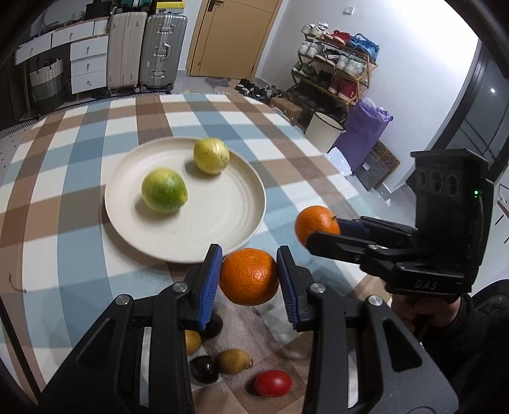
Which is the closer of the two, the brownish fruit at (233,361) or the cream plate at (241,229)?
The brownish fruit.
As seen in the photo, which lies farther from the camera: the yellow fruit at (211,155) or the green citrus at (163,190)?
The yellow fruit.
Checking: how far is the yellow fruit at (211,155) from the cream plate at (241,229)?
0.101 m.
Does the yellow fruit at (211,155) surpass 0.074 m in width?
Nope.
